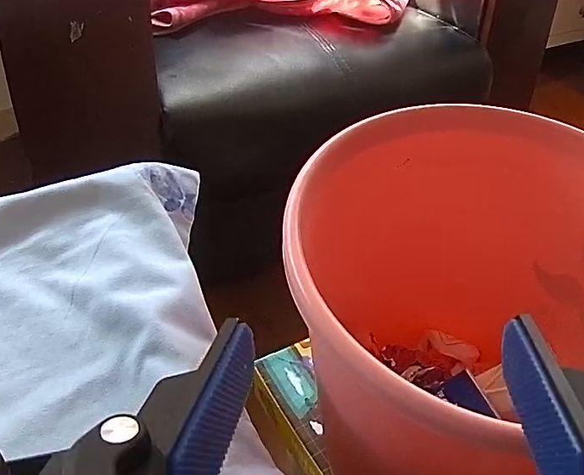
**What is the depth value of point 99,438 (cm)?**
I'd estimate 7.7 centimeters.

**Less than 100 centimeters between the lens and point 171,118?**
Yep

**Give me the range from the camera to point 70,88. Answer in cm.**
Around 55.7 centimeters.

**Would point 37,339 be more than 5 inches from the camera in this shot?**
Yep

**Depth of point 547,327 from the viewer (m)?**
Approximately 0.359 meters.

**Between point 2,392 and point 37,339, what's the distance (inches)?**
Somewhere around 1.3 inches.

